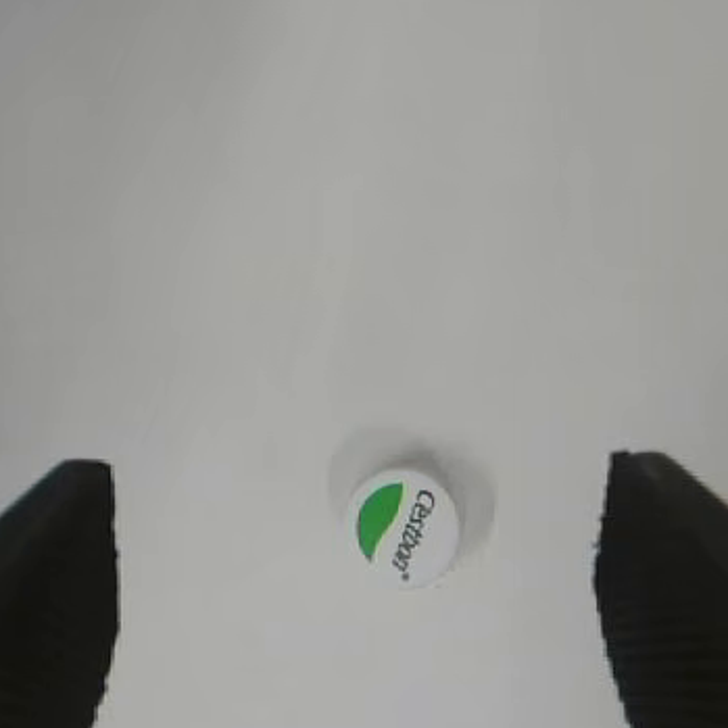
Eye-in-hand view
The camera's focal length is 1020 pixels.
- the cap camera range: 0.257 meters
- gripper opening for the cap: 0.027 meters
